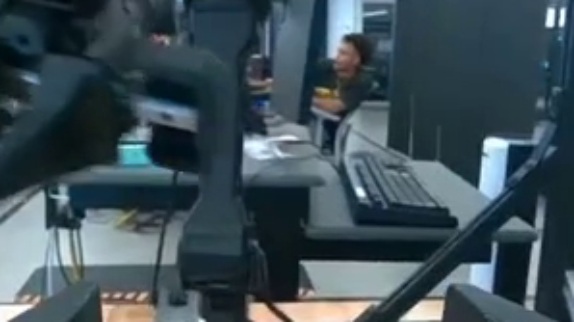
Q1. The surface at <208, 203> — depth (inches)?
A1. 25.7 inches

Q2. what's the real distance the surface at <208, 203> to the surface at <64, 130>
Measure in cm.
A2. 39.0 centimetres

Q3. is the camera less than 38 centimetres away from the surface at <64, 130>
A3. yes

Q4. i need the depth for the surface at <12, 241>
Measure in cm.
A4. 340.6 centimetres

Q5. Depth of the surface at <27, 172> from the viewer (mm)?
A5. 258 millimetres

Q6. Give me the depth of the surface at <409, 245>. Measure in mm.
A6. 950 millimetres

